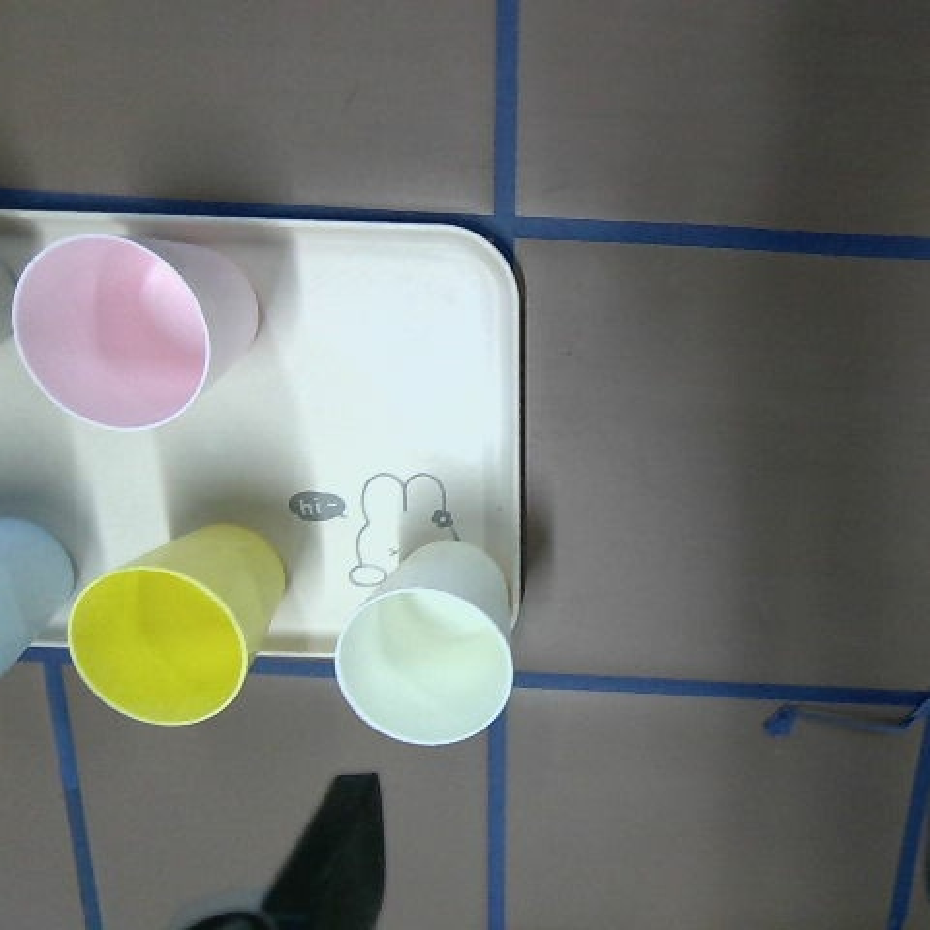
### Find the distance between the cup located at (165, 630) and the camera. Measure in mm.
434

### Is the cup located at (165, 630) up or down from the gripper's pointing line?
down

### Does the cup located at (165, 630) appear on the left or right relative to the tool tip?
left

